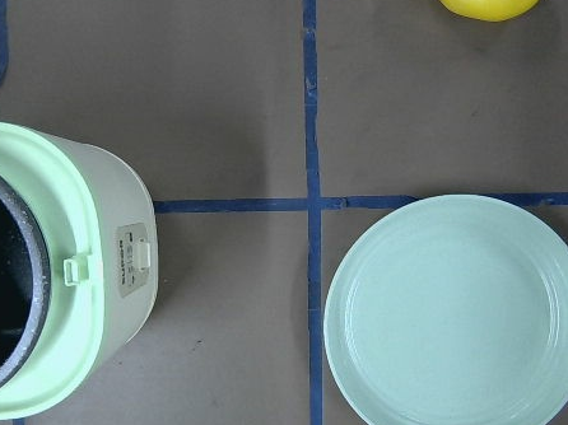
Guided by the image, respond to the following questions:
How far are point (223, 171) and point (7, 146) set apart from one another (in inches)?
7.62

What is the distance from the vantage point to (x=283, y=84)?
465 millimetres

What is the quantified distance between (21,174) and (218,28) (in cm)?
22.5

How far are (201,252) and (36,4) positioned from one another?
0.236 metres

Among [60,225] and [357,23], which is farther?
[357,23]

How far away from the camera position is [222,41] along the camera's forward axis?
466 millimetres

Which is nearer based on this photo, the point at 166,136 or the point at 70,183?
the point at 70,183

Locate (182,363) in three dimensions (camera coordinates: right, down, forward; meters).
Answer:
(-0.083, 0.124, 0.481)

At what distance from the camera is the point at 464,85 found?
457 mm

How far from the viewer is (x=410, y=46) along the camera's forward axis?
0.458 metres

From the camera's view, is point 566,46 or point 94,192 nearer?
point 94,192

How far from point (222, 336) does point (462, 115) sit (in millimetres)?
260

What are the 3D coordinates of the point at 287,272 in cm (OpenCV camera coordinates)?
(0.3, 4.9, 47.2)

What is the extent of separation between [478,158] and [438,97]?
0.057 meters

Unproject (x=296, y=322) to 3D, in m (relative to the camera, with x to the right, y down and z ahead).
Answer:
(0.010, 0.089, 0.474)

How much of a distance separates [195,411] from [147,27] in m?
0.312

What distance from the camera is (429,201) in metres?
0.441

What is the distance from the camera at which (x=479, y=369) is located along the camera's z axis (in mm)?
460

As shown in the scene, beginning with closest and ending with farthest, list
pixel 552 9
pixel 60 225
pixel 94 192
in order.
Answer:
pixel 60 225, pixel 94 192, pixel 552 9

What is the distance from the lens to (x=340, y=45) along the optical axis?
0.461 meters

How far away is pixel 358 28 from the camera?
459 millimetres

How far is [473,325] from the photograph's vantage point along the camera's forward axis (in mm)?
458

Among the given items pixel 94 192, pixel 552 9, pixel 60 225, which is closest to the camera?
pixel 60 225
